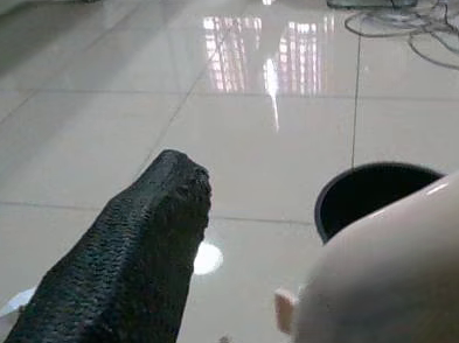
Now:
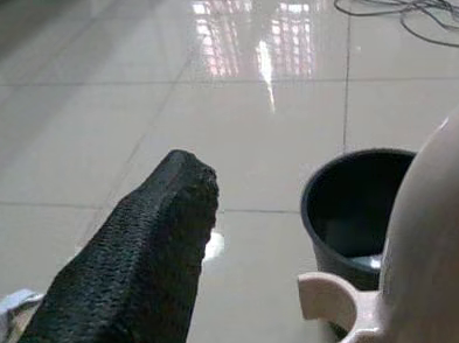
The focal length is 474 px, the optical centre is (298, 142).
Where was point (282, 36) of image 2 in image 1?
[289, 55]
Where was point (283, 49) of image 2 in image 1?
[289, 67]
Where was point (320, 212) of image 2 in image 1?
[329, 222]
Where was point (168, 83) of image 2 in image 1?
[180, 94]
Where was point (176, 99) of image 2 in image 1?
[187, 110]
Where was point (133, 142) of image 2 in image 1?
[144, 150]
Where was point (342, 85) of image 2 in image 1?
[350, 103]
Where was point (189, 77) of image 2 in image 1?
[200, 89]
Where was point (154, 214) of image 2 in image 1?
on the gripper
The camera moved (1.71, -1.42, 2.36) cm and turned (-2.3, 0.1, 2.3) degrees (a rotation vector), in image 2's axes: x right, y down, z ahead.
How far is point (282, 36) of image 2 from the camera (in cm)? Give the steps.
In image 1: (289, 55)
Lens distortion: small
Corrected for the turn = (289, 55) rotated by (2.3, -0.1, -2.3) degrees = (284, 36)
Parallax in x = 284 − 282 = 2 px, too small to triangulate
Depth by eye ≈ 159.5 cm
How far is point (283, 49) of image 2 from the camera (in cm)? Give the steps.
In image 1: (289, 67)
Lens distortion: small
Corrected for the turn = (289, 67) rotated by (2.3, -0.1, -2.3) degrees = (285, 48)
Parallax in x = 285 − 283 = 2 px, too small to triangulate
Depth by eye ≈ 151.8 cm
